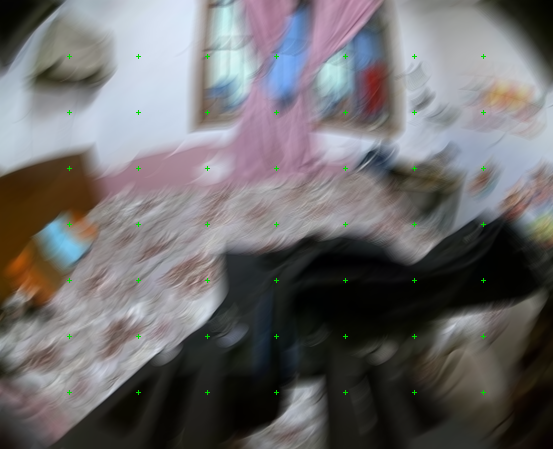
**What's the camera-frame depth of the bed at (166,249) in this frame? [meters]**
0.62m

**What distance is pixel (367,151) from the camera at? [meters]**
1.60m

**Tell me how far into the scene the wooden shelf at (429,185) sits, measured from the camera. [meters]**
1.47m

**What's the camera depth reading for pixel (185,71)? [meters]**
1.03m

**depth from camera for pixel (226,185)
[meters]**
1.48m

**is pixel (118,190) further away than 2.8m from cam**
No

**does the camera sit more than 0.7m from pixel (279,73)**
Yes

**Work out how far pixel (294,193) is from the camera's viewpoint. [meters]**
1.26m

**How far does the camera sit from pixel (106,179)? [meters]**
1.20m

